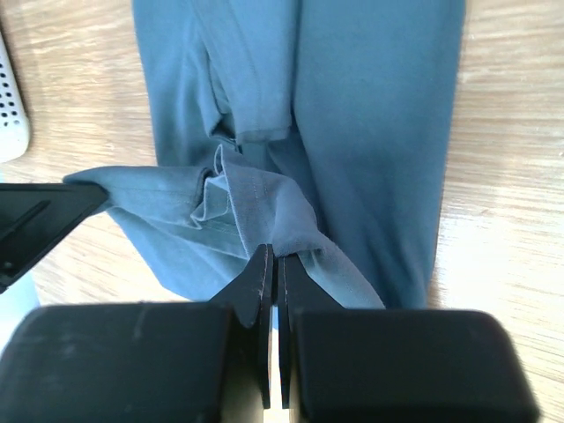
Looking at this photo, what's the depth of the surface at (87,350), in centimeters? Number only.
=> 3.2
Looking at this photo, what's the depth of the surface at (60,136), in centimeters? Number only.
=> 41.7
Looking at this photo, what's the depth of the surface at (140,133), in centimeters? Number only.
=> 33.3
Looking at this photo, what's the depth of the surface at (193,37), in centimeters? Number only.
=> 23.8
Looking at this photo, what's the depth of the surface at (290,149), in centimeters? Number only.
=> 23.1
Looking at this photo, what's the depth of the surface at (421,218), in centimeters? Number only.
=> 20.0
